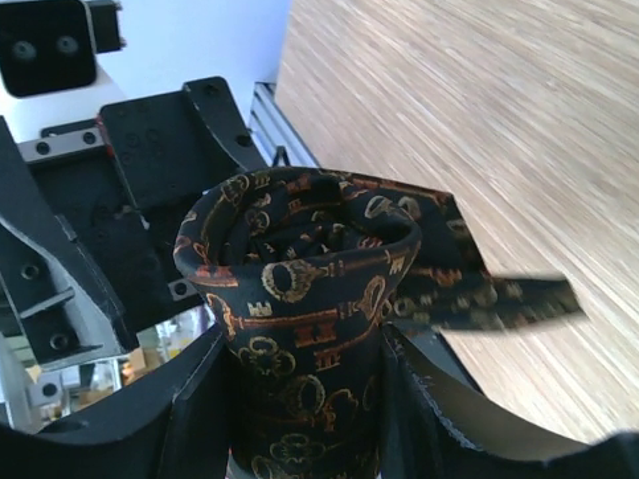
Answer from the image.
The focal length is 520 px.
1. Let me know the depth of the surface at (306, 185). (Unit: m) Leave out the unit.
0.148
2. Tell me if the surface at (201, 404) is farther away than the surface at (302, 39). Answer yes or no.
no
3. Please determine whether the surface at (351, 348) is closer to the camera than the surface at (360, 412). Answer yes or no.
no
4. In terms of distance from the camera, by what margin does the surface at (593, 87) exceed the surface at (37, 466) in m? Leave out the unit.
0.255
5. need distance the surface at (351, 348) to the surface at (306, 185)
(Unit: m) Leave out the unit.
0.055
6. The surface at (201, 404) from the surface at (37, 466), distance in m? Leave out the unit.
0.053
